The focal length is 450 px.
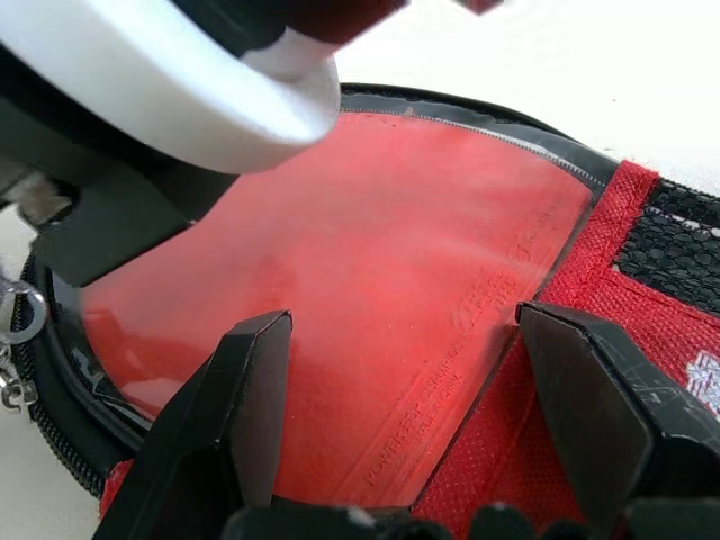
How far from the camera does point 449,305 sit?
112mm

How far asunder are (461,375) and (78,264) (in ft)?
0.259

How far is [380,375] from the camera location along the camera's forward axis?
0.337ft

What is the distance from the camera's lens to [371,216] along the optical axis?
0.131 metres

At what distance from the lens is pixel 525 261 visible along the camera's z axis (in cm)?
11.6

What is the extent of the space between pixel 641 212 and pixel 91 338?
0.490 ft

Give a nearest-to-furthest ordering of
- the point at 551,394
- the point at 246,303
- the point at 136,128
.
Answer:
the point at 136,128 → the point at 551,394 → the point at 246,303

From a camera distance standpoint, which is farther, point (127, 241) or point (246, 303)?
point (246, 303)

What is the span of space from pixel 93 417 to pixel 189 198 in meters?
0.066

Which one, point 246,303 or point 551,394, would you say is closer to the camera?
point 551,394

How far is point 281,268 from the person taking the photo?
0.123 meters

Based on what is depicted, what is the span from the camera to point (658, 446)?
5.9 cm

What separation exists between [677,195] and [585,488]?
87 millimetres

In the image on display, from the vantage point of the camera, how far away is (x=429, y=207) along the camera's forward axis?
0.430 feet

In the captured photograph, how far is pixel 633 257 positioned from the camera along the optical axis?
11.2 cm

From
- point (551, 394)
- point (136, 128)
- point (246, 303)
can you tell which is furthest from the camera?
point (246, 303)

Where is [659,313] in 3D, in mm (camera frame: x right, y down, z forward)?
(70, 9, 102)

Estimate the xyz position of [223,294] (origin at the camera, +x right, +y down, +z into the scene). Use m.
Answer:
(-0.037, 0.006, 0.119)

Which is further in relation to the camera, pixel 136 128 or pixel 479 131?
pixel 479 131

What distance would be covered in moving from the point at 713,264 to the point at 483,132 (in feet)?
0.246

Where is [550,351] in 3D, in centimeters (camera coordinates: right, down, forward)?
(3.7, 1.5, 8.5)

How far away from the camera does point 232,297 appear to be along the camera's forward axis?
11.8 cm
